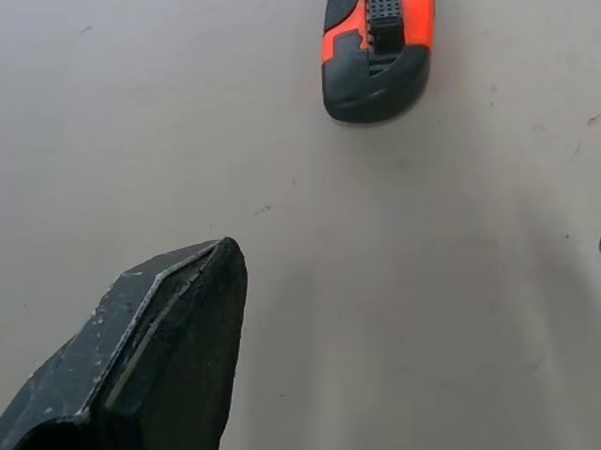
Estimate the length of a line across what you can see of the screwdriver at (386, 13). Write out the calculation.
True size ≈ 3.6 cm
Edges: (326, 11), (433, 16)
Apparent size = √((433 − 326)² + (16 − 11)²) = 107 px
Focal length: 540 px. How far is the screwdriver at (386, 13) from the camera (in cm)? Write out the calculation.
Distance = focal length × true size / apparent size = 540 × 3.6 / 107 = 18.2 cm
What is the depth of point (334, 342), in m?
0.145
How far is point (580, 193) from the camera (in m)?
0.156
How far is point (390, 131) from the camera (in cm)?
16.9
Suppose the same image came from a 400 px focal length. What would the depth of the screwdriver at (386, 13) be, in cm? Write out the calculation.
Distance = focal length × true size / apparent size = 400 × 3.6 / 107 = 13.5 cm
